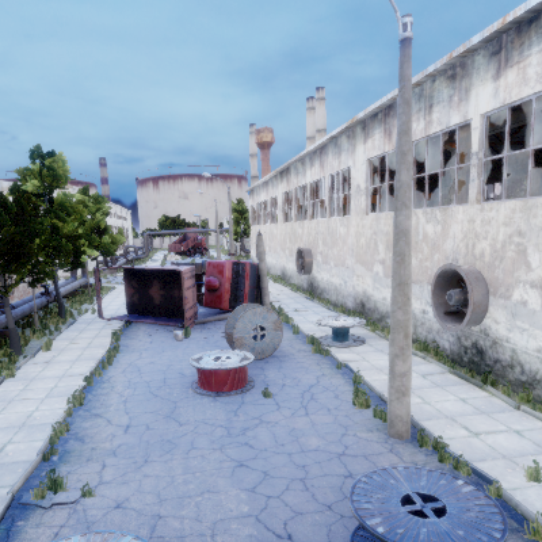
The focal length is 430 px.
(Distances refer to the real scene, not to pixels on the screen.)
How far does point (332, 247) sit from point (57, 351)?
654 inches

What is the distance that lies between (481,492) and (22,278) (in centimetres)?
1787

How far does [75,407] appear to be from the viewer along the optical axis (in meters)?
12.0

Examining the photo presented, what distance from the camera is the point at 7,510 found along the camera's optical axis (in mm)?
7313

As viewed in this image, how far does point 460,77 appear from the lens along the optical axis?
586 inches

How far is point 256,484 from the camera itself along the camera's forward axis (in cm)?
820

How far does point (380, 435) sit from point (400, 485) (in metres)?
3.56

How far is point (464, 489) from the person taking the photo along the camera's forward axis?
660 centimetres

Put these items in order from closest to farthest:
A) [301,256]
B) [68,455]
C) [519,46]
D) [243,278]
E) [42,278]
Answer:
[68,455]
[519,46]
[42,278]
[243,278]
[301,256]

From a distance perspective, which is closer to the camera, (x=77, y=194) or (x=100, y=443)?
(x=100, y=443)

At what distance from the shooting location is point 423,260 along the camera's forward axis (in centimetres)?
1723

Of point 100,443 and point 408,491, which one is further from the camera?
point 100,443

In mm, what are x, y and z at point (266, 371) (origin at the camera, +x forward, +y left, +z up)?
(14960, 221, -3587)

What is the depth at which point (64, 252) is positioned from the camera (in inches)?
708

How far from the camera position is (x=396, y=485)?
671cm

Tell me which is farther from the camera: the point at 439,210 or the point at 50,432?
the point at 439,210

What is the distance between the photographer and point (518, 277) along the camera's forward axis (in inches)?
495

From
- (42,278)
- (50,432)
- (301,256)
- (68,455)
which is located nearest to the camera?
(68,455)

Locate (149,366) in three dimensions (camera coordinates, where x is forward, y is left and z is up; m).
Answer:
(15.82, 4.63, -3.66)

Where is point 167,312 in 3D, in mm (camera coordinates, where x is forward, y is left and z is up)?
(24421, 6048, -2463)

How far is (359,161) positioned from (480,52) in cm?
903

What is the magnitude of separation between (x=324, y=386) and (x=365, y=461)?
174 inches

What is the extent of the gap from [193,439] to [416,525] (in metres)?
5.76
